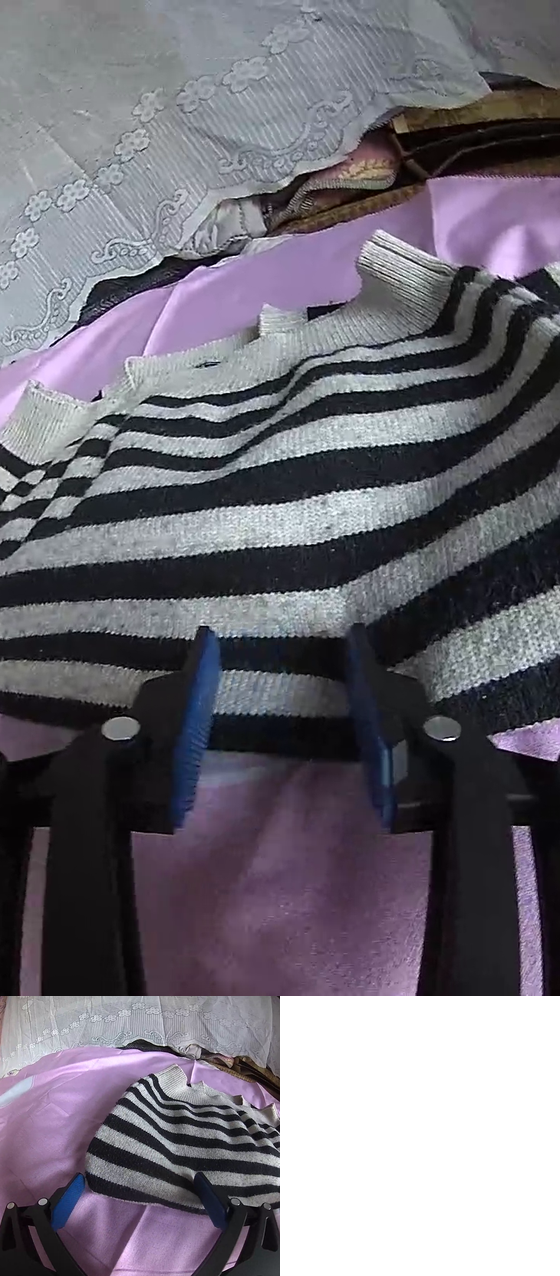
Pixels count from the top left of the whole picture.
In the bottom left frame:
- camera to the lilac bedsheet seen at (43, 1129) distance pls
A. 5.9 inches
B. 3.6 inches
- A
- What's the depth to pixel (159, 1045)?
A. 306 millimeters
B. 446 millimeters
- B
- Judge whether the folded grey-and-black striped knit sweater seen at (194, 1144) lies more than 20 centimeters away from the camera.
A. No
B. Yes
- A
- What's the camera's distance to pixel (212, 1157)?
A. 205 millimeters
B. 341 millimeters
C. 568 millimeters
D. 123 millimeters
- D
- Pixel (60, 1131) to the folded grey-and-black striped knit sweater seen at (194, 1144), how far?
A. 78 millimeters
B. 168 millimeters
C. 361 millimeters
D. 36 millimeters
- B
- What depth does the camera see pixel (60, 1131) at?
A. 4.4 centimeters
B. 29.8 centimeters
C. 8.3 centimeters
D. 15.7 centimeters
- D
